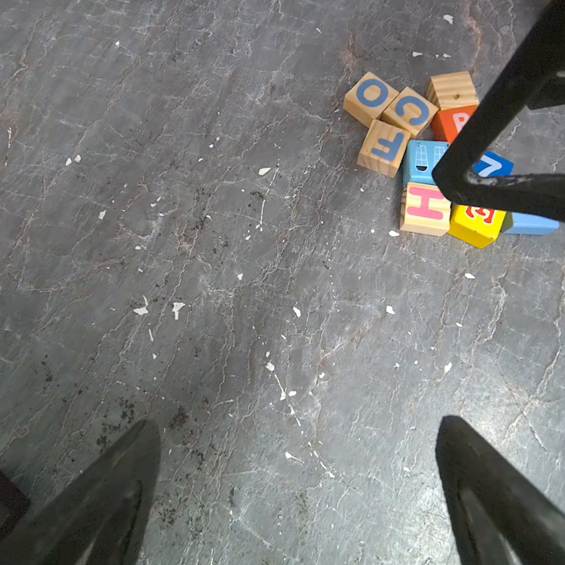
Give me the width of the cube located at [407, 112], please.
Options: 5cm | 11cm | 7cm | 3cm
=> 3cm
